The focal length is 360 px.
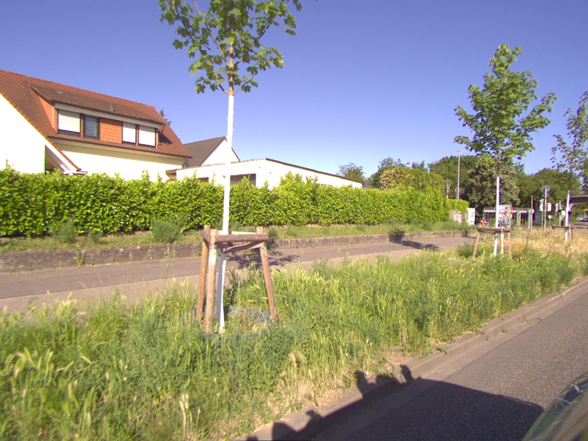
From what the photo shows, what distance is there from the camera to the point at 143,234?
9176 millimetres

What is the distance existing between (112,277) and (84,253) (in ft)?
5.50

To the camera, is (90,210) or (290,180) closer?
(90,210)

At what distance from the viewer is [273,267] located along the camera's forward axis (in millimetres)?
8139

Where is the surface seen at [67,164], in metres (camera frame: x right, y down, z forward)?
(-9.65, -2.30, 15.04)

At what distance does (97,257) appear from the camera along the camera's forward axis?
7539 millimetres

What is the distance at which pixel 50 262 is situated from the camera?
22.7 ft

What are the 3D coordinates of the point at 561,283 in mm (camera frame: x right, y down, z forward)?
(5602, 1264, 7996)

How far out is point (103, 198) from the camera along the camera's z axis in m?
8.62

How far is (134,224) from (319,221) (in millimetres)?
6965

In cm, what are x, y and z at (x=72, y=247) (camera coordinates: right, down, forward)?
(-455, 53, 727)

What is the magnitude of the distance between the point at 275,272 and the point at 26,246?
4916 millimetres

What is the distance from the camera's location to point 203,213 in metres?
10.9

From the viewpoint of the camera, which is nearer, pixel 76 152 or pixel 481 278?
pixel 481 278

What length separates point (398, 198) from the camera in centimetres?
2076

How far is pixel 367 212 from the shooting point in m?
18.4

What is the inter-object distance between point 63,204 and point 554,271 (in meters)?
10.4

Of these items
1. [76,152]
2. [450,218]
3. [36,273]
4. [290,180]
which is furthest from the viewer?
[450,218]

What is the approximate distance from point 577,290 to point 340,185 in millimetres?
10390

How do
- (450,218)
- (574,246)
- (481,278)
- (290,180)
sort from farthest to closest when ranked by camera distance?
(450,218)
(290,180)
(574,246)
(481,278)

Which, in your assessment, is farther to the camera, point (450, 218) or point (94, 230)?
point (450, 218)

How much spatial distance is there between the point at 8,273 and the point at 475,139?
1101 centimetres

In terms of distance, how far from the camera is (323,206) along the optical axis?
51.5 feet
